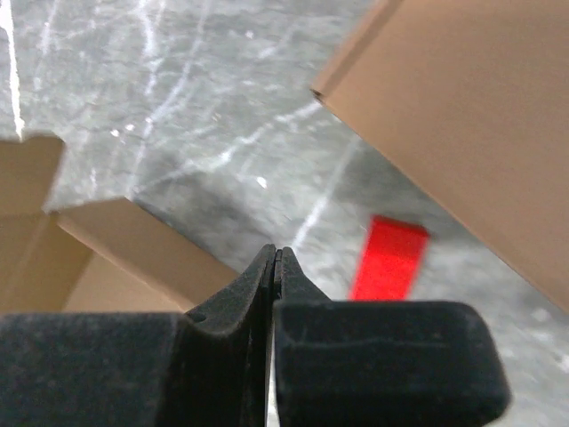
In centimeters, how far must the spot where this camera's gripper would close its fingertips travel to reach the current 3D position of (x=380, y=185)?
6.5

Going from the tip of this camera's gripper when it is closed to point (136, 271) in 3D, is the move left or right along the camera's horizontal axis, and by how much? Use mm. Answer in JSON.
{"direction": "left", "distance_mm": 68}

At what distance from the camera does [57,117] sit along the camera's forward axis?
210mm

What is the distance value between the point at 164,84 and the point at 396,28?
0.133m

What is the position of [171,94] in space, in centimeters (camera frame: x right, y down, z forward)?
(-6.6, -6.4, 19.2)

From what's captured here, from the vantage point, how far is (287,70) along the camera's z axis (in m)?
0.176

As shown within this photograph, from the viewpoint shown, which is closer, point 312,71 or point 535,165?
point 535,165

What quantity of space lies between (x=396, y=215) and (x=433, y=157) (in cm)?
7.1

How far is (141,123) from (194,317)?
15.8 cm

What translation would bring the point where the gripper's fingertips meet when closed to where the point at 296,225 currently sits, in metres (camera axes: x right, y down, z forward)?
(0.006, -0.009, 0.046)

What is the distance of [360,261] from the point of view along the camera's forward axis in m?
0.178

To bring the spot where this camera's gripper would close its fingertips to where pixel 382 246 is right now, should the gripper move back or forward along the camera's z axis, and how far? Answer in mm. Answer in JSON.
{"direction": "forward", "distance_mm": 24}

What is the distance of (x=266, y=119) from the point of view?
184mm

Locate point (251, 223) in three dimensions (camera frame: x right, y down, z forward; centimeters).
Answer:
(-2.3, 0.7, 20.1)

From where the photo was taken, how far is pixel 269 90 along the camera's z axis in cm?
18.0

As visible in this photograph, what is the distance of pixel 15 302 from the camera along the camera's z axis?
0.173 metres

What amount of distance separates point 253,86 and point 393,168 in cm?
8.3

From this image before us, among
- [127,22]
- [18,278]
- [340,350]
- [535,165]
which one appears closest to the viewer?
[340,350]

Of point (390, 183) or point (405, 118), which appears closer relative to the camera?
point (405, 118)

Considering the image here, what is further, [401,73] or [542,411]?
[542,411]

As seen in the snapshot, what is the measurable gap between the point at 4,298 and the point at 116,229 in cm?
5.9

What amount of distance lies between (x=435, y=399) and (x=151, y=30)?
0.211 metres

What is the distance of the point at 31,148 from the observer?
0.127 meters

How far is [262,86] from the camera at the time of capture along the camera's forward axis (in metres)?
0.181

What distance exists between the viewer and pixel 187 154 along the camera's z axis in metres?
0.199

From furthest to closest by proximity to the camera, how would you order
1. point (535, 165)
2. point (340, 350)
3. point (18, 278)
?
point (18, 278), point (535, 165), point (340, 350)

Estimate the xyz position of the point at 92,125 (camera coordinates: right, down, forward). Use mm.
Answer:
(-118, -51, 207)
